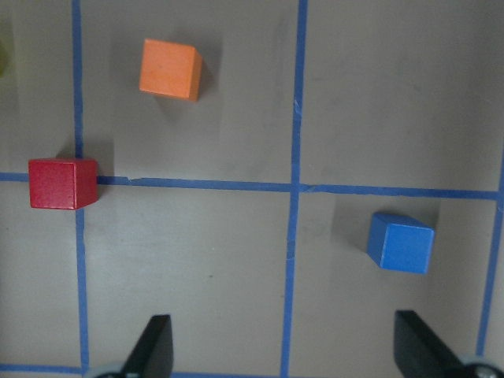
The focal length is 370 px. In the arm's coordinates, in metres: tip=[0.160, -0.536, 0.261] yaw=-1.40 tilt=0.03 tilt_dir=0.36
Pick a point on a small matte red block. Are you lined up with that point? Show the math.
Small matte red block: pixel (61, 183)
Where the gripper would land: (266, 220)
Gap right in the image ≈ -0.207 m
Gap up in the image ≈ 0.051 m
Image right, in the arm's axes = (cos(yaw), sin(yaw)) = (cos(-1.40), sin(-1.40)) = (0.170, -0.985)
Image up, in the arm's axes = (-sin(yaw), cos(yaw)) = (0.985, 0.170)
Move = gap right × image right + gap up × image up = -0.207 × (0.170, -0.985) + 0.051 × (0.985, 0.170) = (0.015, 0.213) m
Target = tip + move = (0.160, -0.536) + (0.015, 0.213) = (0.175, -0.323) m
Length of the move = √(0.015² + 0.213²) = 0.214 m
Lined up (within 0.02 m)? 0.214 ≥ 0.02, so no
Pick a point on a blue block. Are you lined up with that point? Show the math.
Blue block: pixel (399, 244)
Where the gripper would land: (266, 220)
Gap right in the image ≈ 0.136 m
Gap up in the image ≈ -0.018 m
Image right, in the arm's axes = (cos(yaw), sin(yaw)) = (cos(-1.40), sin(-1.40)) = (0.170, -0.985)
Image up, in the arm's axes = (-sin(yaw), cos(yaw)) = (0.985, 0.170)
Move = gap right × image right + gap up × image up = 0.136 × (0.170, -0.985) + (-0.018) × (0.985, 0.170) = (0.005, -0.137) m
Target = tip + move = (0.160, -0.536) + (0.005, -0.137) = (0.165, -0.673) m
Length of the move = √(0.005² + (-0.137)²) = 0.137 m
Lined up (within 0.02 m)? 0.137 ≥ 0.02, so no
